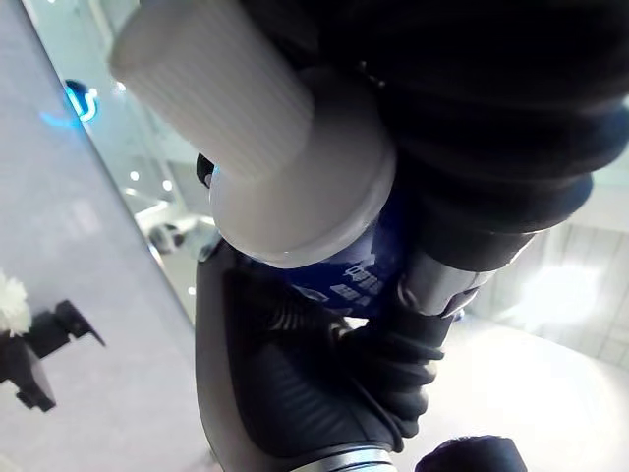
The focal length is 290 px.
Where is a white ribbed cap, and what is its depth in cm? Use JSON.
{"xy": [193, 58], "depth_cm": 5.2}
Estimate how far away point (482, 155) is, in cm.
5.4
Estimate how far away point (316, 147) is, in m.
0.063
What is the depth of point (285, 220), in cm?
6.4
